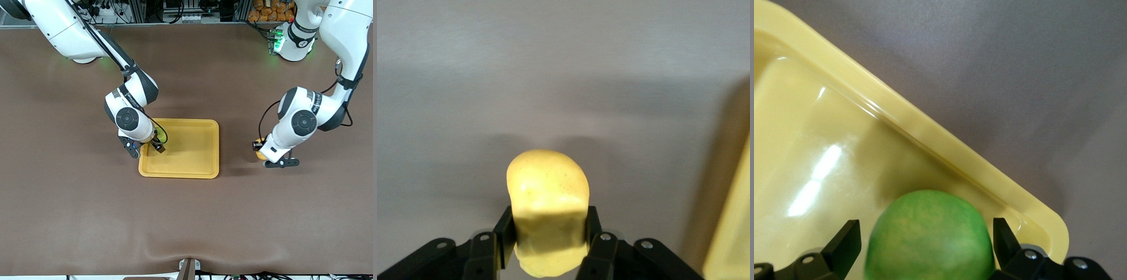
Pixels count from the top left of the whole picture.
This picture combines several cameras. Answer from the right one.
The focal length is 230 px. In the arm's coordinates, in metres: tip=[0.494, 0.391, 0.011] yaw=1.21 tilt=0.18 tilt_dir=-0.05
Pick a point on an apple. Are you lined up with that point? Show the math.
Apple: pixel (929, 237)
Spot straight below the gripper: (926, 215)
Offset right in the picture ≈ 0.002 m
Offset up in the picture ≈ 0.024 m (measured parallel to the ground, though from here the point appears below the landing spot)
Picture right, in the arm's axes = (cos(yaw), sin(yaw)) = (cos(1.21), sin(1.21)) = (0.353, 0.936)
Picture up, in the arm's axes = (-sin(yaw), cos(yaw)) = (-0.936, 0.353)
Move = offset right × picture right + offset up × picture up = 0.002 × (0.353, 0.936) + 0.024 × (-0.936, 0.353) = (-0.022, 0.010) m
Target = tip + move = (0.494, 0.391) + (-0.022, 0.010) = (0.472, 0.401) m
Length of the move = √((-0.022)² + 0.010²) = 0.024 m
Lined up (within 0.02 m)? 0.024 ≥ 0.02, so no
